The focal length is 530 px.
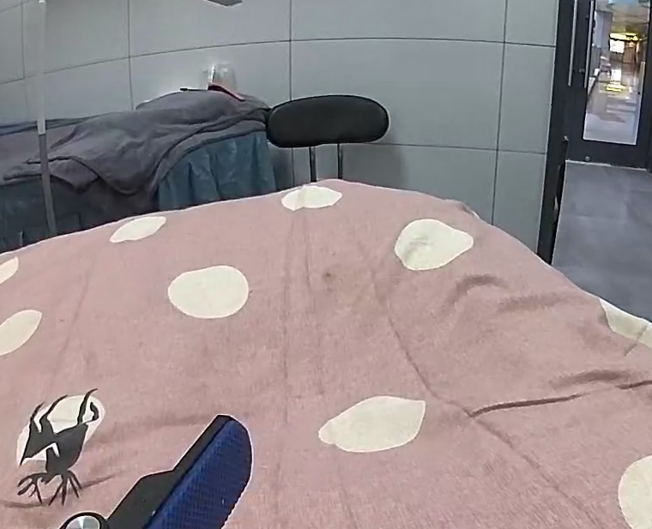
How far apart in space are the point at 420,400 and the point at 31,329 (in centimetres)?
33.6

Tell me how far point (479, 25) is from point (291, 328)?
1.137 metres

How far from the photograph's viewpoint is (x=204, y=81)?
1.523m

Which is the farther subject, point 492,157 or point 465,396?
point 492,157

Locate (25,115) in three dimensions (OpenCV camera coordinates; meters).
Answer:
(-1.244, -0.571, 1.806)

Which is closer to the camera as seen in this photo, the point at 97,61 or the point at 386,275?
the point at 386,275

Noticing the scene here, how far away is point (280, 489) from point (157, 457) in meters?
0.073

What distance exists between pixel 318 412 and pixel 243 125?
100.5cm

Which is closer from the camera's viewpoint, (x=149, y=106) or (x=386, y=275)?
(x=386, y=275)

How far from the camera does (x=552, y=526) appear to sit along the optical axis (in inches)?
6.76

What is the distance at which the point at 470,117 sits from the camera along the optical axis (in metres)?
1.334

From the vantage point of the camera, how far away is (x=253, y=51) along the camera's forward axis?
1.445 meters

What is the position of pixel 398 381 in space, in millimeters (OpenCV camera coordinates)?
(46, 78, 341)

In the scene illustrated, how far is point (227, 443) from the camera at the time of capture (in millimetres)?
108

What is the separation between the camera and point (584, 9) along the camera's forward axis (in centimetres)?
355.5

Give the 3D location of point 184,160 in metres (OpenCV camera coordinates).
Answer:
(-0.286, -0.199, 1.003)

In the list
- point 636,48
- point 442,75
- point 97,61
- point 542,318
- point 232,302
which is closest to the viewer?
point 542,318

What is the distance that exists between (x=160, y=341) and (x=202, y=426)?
9.2 centimetres

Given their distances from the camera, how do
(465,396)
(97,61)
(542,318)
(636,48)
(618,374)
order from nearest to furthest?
(618,374), (465,396), (542,318), (97,61), (636,48)

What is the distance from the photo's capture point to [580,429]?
0.221m

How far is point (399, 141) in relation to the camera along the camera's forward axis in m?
1.422

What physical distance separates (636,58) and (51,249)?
14.591 feet

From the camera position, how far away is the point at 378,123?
1.346m
